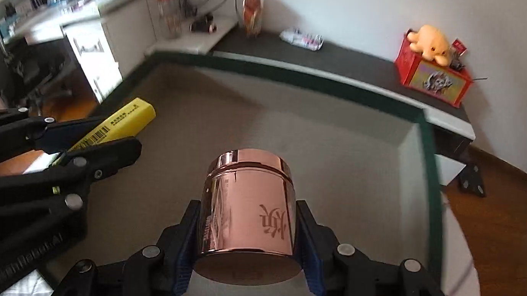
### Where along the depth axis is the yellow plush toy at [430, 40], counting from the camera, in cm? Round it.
The yellow plush toy at [430, 40] sits about 62 centimetres away.

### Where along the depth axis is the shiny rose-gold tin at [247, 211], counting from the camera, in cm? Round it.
The shiny rose-gold tin at [247, 211] sits about 9 centimetres away.

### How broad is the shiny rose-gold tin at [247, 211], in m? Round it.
About 0.04 metres, judging by the image.

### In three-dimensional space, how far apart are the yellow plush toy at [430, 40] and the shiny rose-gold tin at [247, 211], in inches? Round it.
Estimated: 39 inches.

